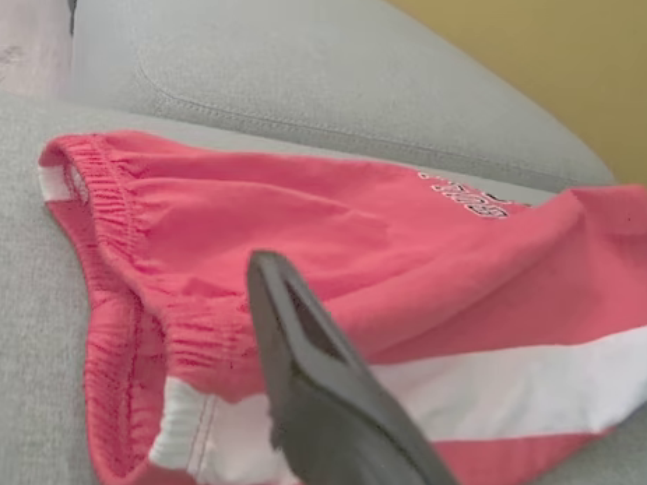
(1) Tell me the distance from the viewpoint to the spot at [492, 116]. [centimeters] Round it. Tell me briefly.
Solution: 80 centimeters from the camera.
(2) Is the spot at [171, 277] out past 10 centimeters from the camera? Return a boolean.
Solution: True
(3) Of the two, the spot at [9, 290] and the spot at [401, 470], which is closest to the camera? Answer in a sentence.
Solution: Pretty sure it's the spot at [401, 470].
(4) Tell which is farther away: the spot at [355, 28] or the spot at [531, 178]. Answer in a sentence.
Solution: The spot at [355, 28] is further.
